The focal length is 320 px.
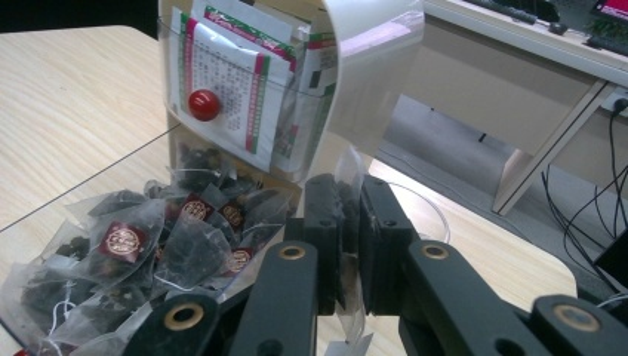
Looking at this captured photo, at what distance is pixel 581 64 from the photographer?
3.626 ft

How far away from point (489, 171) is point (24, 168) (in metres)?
1.95

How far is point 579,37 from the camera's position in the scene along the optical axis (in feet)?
4.12

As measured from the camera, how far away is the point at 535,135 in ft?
4.29

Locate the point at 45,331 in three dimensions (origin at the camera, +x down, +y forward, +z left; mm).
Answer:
(80, 166, 139)

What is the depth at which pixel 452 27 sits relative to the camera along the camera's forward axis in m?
1.28

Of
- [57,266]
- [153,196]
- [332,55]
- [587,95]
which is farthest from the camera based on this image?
[587,95]

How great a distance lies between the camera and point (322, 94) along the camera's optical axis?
0.17 metres

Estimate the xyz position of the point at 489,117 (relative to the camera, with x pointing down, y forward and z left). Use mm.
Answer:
(-256, 1373, -754)

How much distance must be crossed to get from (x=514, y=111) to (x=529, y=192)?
60.7cm

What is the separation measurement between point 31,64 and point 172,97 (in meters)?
0.36

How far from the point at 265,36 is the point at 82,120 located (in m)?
0.29

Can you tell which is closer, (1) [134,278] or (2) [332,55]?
(2) [332,55]

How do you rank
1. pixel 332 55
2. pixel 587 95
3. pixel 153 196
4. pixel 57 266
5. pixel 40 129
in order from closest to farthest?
pixel 332 55 < pixel 57 266 < pixel 153 196 < pixel 40 129 < pixel 587 95

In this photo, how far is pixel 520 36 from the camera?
1.16m

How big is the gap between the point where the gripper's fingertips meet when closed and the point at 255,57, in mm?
87

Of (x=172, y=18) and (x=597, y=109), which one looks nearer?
(x=172, y=18)

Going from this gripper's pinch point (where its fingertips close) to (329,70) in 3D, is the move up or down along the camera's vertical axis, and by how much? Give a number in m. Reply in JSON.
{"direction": "up", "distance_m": 0.060}

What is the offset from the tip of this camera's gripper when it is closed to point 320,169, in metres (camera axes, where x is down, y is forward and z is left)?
(-0.011, 0.085, 0.004)

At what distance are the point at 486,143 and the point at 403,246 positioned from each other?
2.24m

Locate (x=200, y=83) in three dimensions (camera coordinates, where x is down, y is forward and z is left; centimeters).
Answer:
(-5.4, 18.4, 6.4)

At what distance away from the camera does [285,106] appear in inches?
6.55

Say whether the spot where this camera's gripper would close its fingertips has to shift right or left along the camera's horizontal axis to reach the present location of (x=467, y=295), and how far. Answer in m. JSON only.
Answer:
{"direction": "right", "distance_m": 0.018}

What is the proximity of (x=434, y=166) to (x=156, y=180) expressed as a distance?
5.436ft

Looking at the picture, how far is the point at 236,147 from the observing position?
0.19 meters

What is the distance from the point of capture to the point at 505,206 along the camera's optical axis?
58.57 inches
